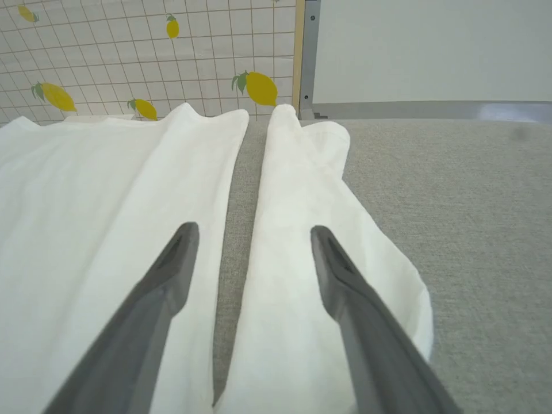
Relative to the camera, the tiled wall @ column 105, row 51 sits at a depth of 67.4 cm.
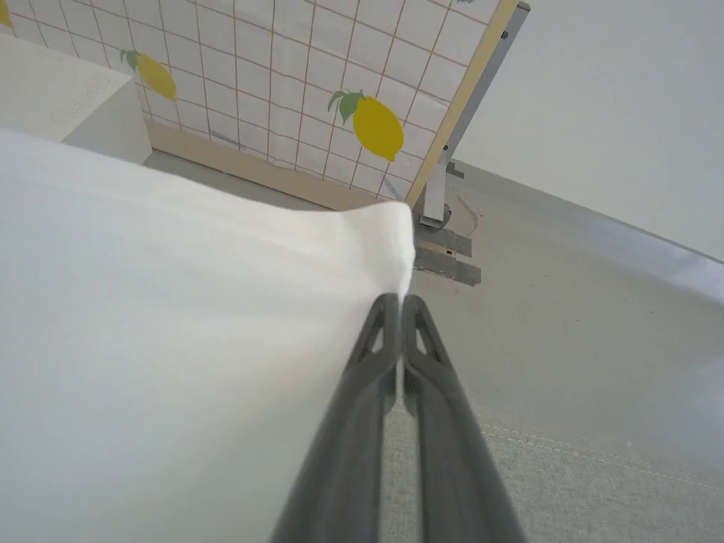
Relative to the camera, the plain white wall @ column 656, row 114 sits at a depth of 59.5 cm.
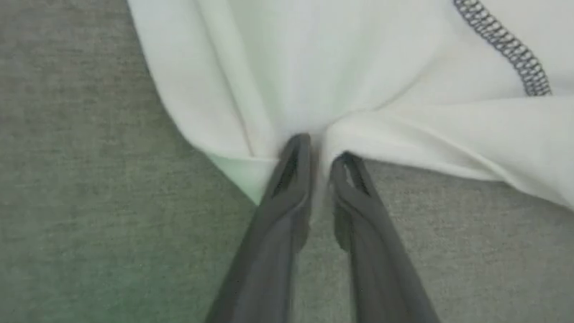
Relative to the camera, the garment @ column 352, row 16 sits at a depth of 10.6 cm.
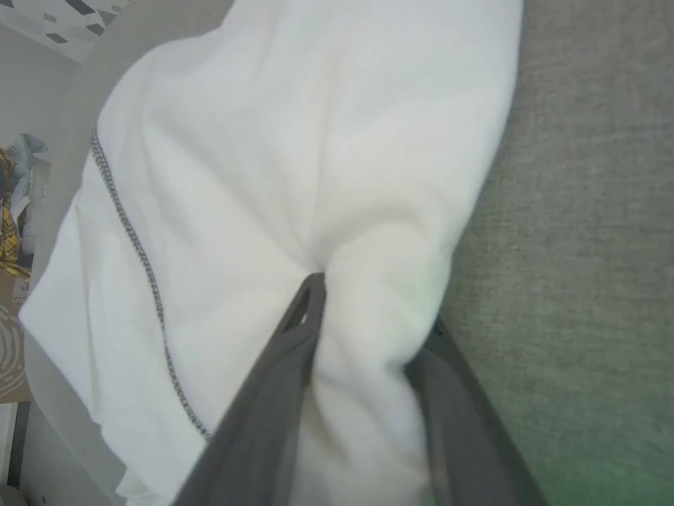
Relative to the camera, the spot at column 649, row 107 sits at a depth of 6.8 cm.
